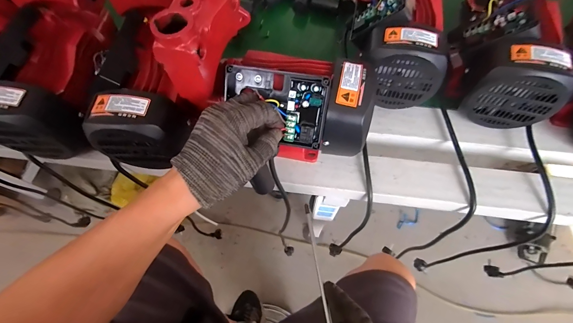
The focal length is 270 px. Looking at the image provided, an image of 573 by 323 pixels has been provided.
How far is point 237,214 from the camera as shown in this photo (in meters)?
1.109

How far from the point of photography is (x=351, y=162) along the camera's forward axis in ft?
1.340

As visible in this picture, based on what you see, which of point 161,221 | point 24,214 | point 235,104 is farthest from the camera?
point 24,214

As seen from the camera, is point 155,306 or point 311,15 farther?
point 311,15

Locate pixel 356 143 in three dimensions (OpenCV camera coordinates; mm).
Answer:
(90, -23, 343)

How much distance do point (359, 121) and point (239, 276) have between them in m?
0.939

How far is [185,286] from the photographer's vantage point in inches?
20.77

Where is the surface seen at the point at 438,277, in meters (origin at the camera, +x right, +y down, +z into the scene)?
(0.581, 0.444, 1.026)

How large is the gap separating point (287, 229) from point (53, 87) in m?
0.858

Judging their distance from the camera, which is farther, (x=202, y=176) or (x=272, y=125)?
(x=272, y=125)

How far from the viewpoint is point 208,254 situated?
1078 millimetres

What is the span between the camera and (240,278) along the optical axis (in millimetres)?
1060

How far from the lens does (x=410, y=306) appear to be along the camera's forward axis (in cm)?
49.6

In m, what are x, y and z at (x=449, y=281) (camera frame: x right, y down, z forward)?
(0.616, 0.450, 1.011)

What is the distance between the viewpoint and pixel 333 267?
3.420 ft

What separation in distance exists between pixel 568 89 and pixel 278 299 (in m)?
0.981

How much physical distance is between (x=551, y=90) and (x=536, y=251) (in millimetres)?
945

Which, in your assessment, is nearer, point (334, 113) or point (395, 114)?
point (334, 113)

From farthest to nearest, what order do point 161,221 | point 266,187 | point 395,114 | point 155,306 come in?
point 155,306 → point 395,114 → point 266,187 → point 161,221

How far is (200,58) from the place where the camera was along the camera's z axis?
26.9 centimetres

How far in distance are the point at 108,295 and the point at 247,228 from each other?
0.860 meters

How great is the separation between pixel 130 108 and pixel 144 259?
171 mm

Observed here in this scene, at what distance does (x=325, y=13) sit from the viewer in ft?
1.796
